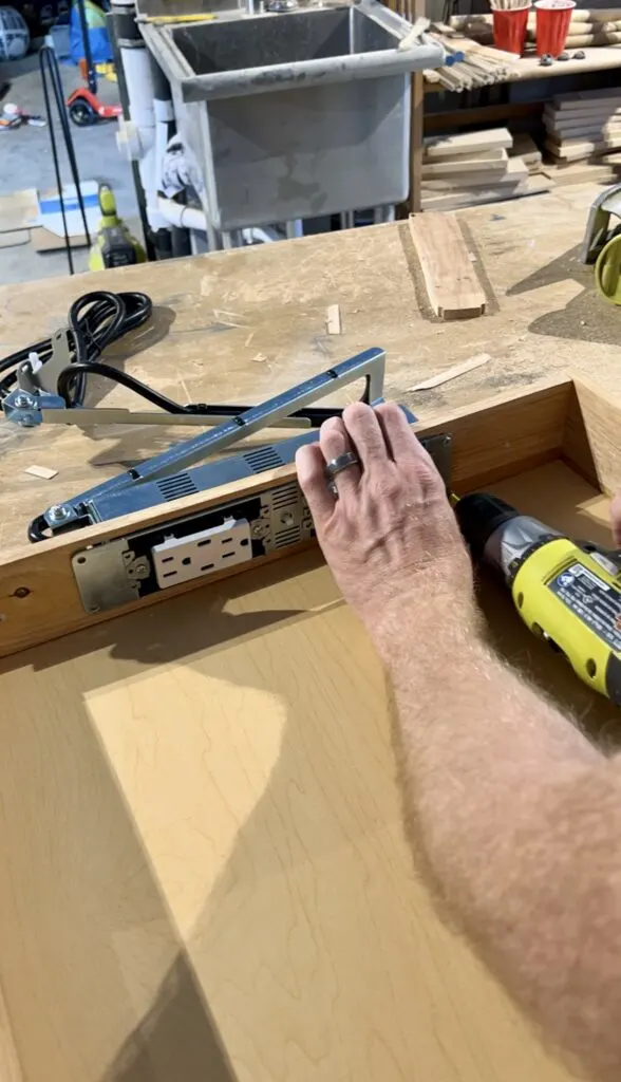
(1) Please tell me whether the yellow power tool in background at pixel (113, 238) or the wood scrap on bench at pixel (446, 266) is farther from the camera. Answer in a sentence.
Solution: Checking the yellow power tool in background at pixel (113, 238) against the wood scrap on bench at pixel (446, 266), the farther from the camera turns out to be the yellow power tool in background.
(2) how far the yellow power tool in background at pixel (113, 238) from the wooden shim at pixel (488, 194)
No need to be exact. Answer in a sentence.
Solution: The straight-line distance between the yellow power tool in background at pixel (113, 238) and the wooden shim at pixel (488, 194) is 0.9 m.
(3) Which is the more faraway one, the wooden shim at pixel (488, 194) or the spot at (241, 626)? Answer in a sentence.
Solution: Of the pair the wooden shim at pixel (488, 194) and the spot at (241, 626), the one farther out is the wooden shim at pixel (488, 194).
